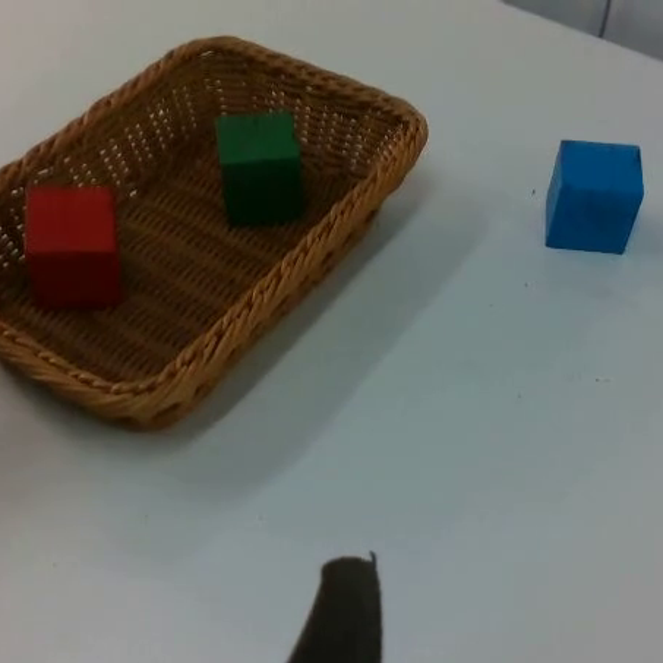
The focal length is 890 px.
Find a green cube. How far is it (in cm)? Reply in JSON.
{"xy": [258, 145], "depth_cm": 54.9}
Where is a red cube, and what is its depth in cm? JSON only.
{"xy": [72, 252], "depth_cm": 49.1}
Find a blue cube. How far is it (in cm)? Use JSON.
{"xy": [596, 189], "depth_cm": 53.9}
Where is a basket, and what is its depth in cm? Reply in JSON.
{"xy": [208, 284], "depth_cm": 54.5}
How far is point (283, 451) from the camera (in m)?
0.475
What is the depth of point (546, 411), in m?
0.491
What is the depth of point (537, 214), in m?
0.601
